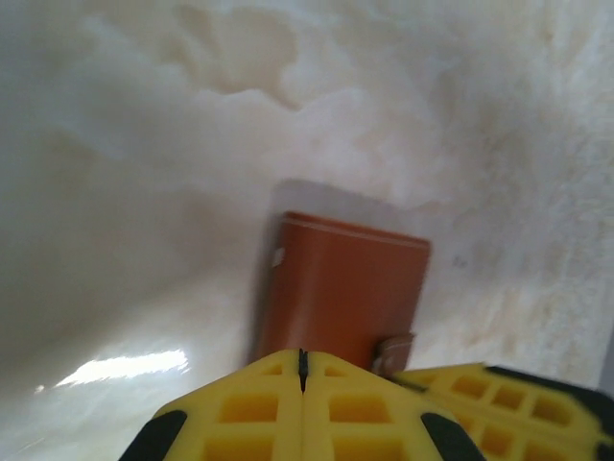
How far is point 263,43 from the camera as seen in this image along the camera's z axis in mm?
115

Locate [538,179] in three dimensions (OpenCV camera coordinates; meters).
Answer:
(0.166, -0.038, 0.260)

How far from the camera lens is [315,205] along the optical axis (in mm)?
139

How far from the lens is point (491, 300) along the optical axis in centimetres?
24.8

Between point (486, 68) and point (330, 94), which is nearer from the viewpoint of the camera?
point (330, 94)

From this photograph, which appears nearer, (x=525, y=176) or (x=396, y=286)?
(x=396, y=286)

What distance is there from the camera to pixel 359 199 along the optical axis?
0.502ft

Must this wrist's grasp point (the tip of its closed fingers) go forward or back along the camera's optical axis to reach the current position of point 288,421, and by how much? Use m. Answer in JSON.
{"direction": "back", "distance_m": 0.034}

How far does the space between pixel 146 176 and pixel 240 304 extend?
0.051 meters

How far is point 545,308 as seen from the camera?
0.316 meters

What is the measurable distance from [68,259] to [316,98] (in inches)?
3.57

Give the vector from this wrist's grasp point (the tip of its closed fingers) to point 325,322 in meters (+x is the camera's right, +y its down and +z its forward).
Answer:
(0.008, -0.004, 0.036)

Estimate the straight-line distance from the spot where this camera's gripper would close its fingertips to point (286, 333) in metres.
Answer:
0.030

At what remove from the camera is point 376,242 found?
13.9cm

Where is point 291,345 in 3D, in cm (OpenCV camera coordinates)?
(-0.3, 3.7, 12.4)

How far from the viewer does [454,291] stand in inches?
8.46

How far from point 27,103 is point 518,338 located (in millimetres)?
329

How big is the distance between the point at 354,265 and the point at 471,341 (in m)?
0.151

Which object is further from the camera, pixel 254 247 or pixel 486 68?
pixel 486 68

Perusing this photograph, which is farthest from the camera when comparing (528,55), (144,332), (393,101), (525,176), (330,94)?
(525,176)

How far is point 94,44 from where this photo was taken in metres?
0.088

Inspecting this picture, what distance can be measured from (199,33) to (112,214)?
54 mm

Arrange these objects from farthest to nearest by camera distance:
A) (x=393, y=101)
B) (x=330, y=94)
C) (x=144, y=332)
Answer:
(x=393, y=101) > (x=330, y=94) > (x=144, y=332)

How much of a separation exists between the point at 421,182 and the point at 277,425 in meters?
0.144

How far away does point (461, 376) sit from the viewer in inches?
5.23

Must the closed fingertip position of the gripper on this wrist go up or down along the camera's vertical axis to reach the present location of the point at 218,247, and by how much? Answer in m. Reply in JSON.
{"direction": "up", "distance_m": 0.030}

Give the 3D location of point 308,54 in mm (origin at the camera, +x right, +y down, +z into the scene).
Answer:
(3, -60, 125)
